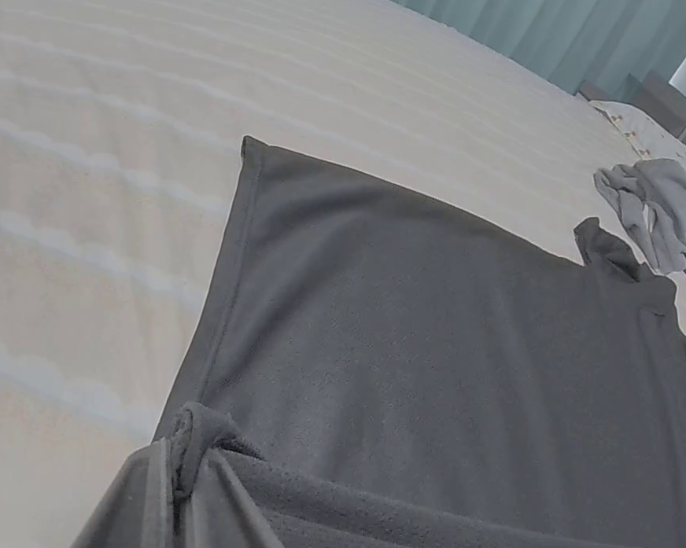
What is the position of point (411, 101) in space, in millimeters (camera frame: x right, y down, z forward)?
(101, -226, 544)

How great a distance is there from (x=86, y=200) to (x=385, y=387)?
210 mm

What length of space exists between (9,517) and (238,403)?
11.3cm

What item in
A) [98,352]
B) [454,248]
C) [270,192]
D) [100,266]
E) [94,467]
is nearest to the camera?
[94,467]

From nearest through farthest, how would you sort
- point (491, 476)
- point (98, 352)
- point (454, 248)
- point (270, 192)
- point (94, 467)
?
point (94, 467) < point (98, 352) < point (491, 476) < point (270, 192) < point (454, 248)

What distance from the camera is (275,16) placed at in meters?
0.59

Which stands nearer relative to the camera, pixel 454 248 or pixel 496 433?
pixel 496 433

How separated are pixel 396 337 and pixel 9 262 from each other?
0.23m

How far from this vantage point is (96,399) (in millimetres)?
156

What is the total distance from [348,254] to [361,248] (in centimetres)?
1.4

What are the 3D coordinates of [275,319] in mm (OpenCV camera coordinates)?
(-36, 25, 225)

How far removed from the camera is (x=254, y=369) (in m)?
0.20

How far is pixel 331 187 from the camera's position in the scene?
1.050 ft

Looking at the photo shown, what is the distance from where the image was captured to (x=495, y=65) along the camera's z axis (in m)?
1.04

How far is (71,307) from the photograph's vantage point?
172mm

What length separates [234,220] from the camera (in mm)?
259

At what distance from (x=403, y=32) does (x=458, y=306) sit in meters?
0.77

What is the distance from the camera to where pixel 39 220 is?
0.19 metres

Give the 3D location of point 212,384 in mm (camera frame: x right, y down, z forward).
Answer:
(-59, 54, 184)

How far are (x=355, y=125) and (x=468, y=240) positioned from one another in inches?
6.51

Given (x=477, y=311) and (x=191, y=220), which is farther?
(x=477, y=311)

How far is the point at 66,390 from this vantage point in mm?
151

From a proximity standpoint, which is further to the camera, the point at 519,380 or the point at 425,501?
the point at 519,380
